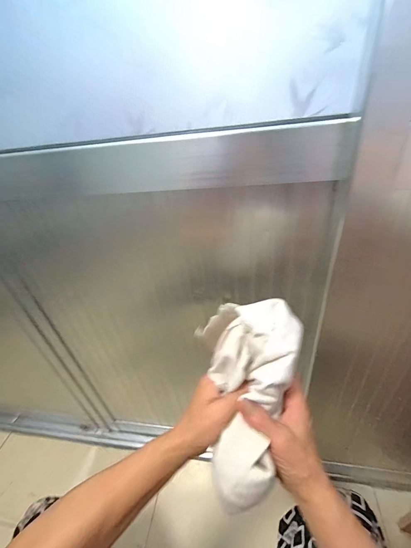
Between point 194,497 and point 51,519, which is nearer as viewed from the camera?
point 51,519

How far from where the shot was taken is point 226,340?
0.911 feet

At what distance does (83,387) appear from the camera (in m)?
0.80

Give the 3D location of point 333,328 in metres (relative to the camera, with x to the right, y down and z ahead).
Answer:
(0.202, 0.086, 0.412)

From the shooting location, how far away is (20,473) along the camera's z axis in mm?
840

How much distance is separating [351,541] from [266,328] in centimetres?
18.5

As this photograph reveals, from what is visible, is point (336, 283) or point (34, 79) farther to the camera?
point (34, 79)

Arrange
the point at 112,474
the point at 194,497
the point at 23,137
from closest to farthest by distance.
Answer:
the point at 112,474
the point at 23,137
the point at 194,497

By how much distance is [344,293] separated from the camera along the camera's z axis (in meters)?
0.37

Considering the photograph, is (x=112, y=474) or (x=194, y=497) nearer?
(x=112, y=474)

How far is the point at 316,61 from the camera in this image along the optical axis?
0.27m

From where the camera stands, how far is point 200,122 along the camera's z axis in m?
0.31

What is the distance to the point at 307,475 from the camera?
24.5cm

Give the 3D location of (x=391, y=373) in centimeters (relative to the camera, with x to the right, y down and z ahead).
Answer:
(33.0, 17.7, 46.2)

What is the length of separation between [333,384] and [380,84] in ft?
1.57

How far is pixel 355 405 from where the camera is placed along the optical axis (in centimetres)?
53.4

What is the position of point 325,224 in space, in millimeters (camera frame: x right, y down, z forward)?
(161, -66, 350)

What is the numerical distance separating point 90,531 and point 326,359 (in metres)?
0.39

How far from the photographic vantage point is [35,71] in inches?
17.20

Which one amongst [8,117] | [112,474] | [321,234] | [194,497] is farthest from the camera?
[194,497]

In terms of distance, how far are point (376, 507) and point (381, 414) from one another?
0.36 metres

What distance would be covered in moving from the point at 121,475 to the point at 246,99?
42.6 centimetres

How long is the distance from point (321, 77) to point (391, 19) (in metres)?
0.07
